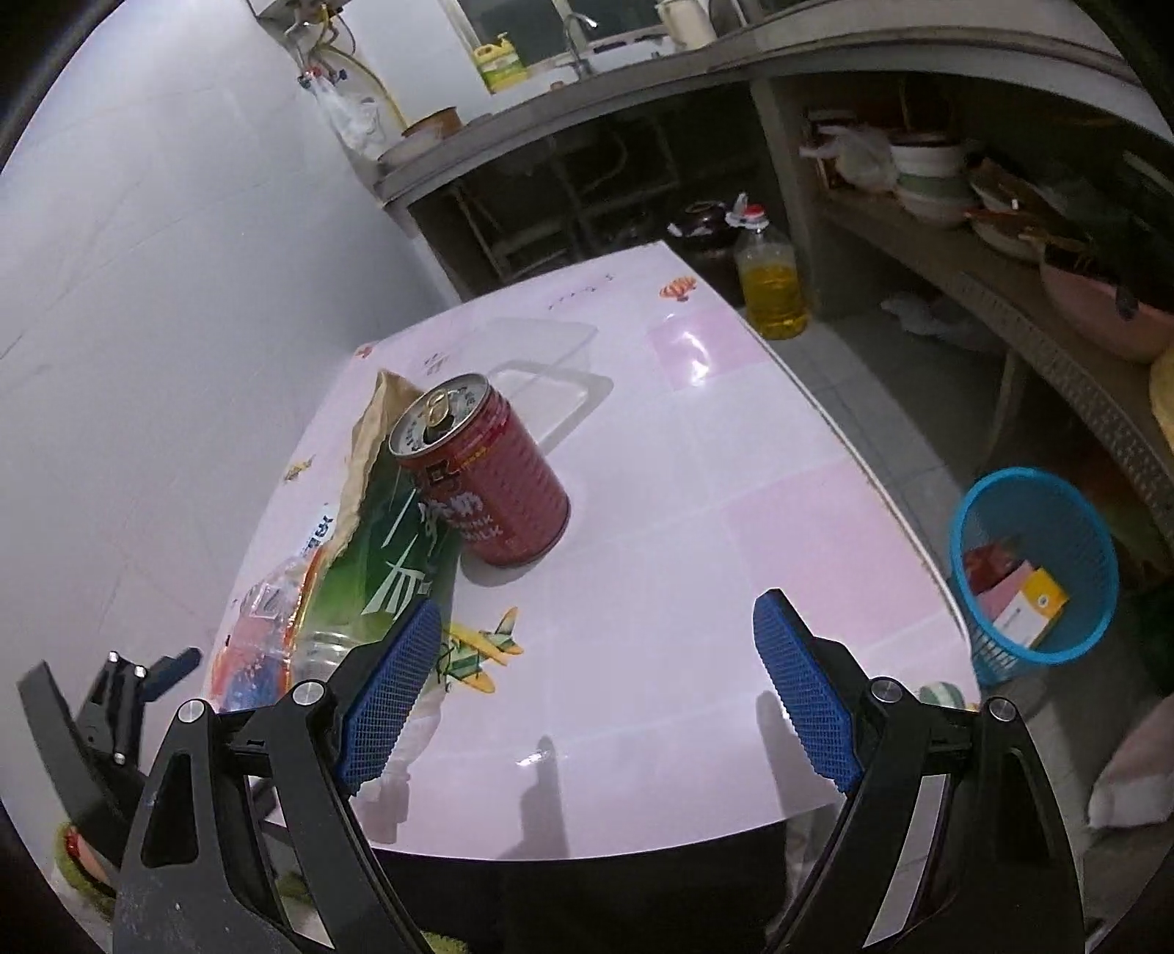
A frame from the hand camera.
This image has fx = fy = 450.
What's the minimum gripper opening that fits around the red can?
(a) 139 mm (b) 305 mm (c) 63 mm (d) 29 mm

c

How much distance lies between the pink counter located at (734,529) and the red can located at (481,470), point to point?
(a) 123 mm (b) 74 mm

a

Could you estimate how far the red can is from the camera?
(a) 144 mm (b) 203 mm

b

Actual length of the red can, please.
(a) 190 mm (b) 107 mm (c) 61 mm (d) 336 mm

b

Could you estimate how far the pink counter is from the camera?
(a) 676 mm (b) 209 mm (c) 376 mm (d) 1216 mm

b

